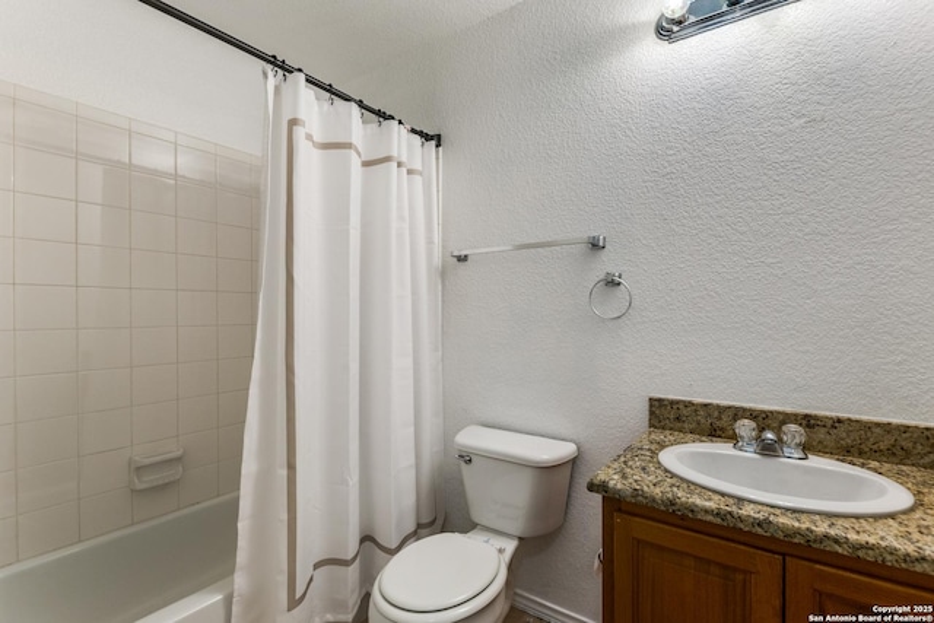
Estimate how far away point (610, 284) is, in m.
1.40
